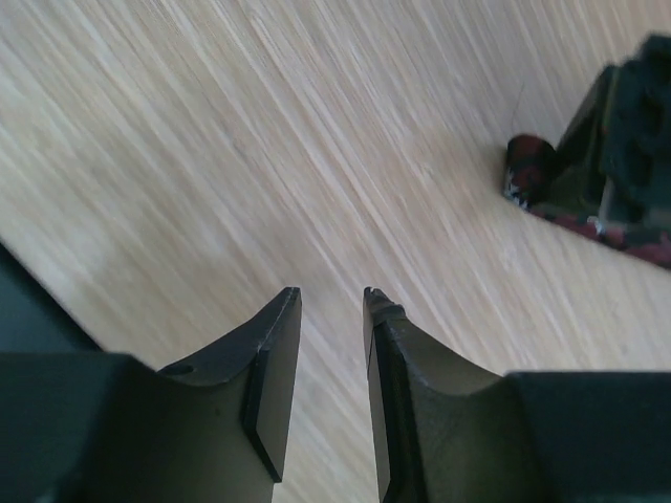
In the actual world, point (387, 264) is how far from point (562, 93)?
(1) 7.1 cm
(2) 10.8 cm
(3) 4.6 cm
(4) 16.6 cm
4
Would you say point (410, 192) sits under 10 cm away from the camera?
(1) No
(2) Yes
1
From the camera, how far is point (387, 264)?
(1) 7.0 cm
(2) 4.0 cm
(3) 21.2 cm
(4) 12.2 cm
3
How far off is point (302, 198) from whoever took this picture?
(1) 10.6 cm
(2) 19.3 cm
2
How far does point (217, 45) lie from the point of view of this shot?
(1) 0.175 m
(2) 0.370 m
1
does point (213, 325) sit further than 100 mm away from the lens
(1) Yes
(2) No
1
